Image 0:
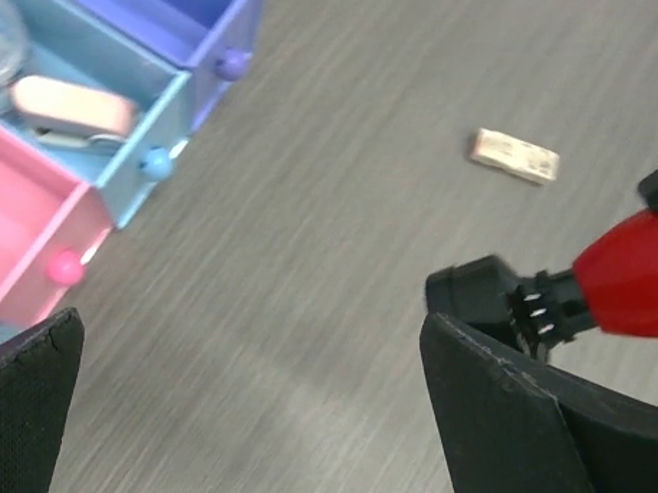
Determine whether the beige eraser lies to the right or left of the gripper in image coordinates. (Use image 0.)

Left

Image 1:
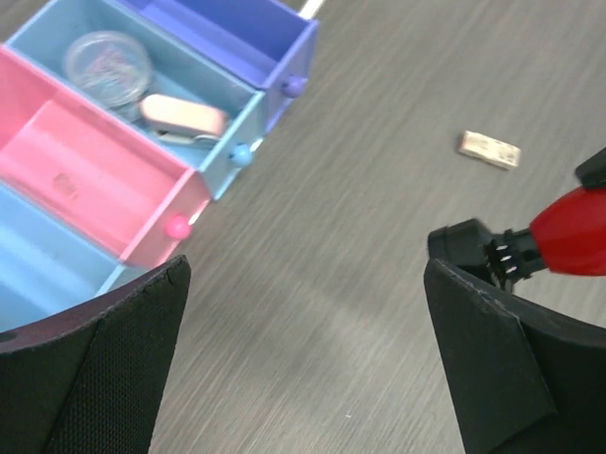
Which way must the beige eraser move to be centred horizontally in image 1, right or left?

Right

